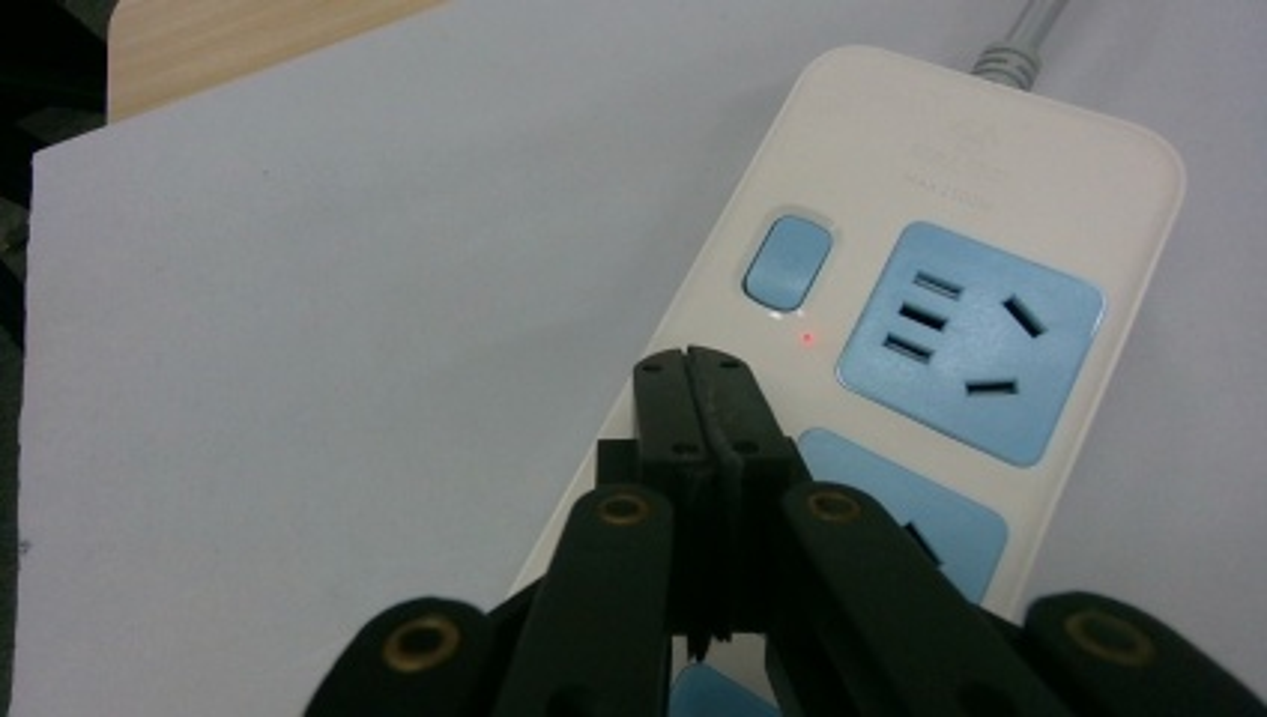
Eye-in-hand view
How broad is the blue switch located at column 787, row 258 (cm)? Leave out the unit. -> 1.1
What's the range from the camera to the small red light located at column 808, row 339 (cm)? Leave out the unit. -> 11.2
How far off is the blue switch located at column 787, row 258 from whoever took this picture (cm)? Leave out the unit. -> 11.7
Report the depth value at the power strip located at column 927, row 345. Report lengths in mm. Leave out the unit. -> 108
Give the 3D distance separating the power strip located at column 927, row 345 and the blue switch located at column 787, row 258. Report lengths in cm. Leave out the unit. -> 2.8
